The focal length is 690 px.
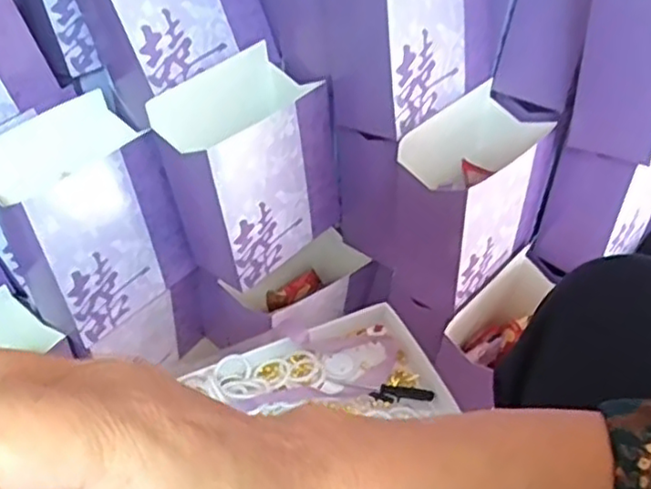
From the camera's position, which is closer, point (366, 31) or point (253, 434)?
point (253, 434)

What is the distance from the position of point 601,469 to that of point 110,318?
465 millimetres

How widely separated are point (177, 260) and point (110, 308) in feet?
0.242

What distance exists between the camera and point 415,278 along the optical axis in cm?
63.0

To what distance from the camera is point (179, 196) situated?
23.19 inches

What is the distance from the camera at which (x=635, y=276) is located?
0.410 m

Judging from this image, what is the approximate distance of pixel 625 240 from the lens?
0.574 m

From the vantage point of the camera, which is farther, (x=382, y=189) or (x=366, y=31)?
(x=382, y=189)

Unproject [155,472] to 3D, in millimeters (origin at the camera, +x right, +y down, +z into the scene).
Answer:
(-37, 50, 150)

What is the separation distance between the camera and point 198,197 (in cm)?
56.6

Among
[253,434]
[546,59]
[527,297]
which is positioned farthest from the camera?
[527,297]

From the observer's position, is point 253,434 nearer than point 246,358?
Yes

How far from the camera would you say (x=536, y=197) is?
1.903ft

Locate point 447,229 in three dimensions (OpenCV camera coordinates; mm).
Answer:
(100, -12, 563)

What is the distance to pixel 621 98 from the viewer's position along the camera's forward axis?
456 mm

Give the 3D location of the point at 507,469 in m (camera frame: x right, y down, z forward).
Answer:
(0.062, 0.077, 0.235)

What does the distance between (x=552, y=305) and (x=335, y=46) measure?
0.251 metres

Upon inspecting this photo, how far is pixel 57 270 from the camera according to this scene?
1.805 ft

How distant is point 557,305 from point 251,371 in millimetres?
266

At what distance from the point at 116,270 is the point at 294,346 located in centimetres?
16.7

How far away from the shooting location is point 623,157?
1.612 ft

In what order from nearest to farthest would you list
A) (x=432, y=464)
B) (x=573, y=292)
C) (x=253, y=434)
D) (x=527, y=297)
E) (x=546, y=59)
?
(x=253, y=434)
(x=432, y=464)
(x=573, y=292)
(x=546, y=59)
(x=527, y=297)

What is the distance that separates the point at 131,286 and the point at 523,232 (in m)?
0.351
